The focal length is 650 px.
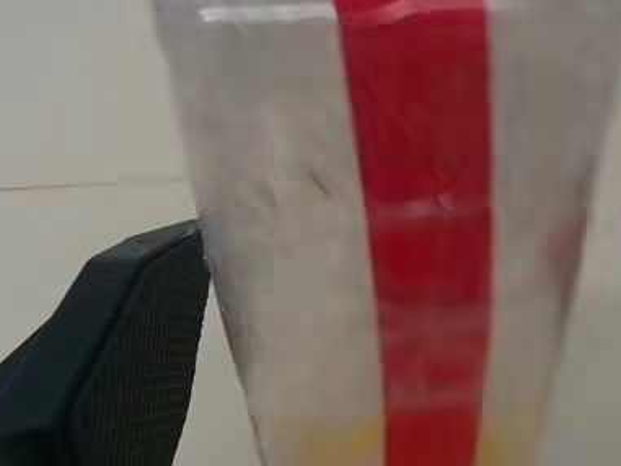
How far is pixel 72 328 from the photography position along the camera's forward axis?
2.68 inches

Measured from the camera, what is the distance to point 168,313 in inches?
3.20

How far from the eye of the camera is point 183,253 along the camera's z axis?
8.6cm

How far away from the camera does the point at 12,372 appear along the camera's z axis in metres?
0.064

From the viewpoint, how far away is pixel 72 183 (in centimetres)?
25.6

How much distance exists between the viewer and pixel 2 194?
0.839 ft

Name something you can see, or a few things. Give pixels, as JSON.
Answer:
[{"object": "bottle", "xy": [395, 197]}]

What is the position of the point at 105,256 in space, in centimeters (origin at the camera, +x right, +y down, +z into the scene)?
(-2.4, 0.3, 7.9)

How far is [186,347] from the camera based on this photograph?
3.42 inches

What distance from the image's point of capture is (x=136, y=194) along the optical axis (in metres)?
0.245
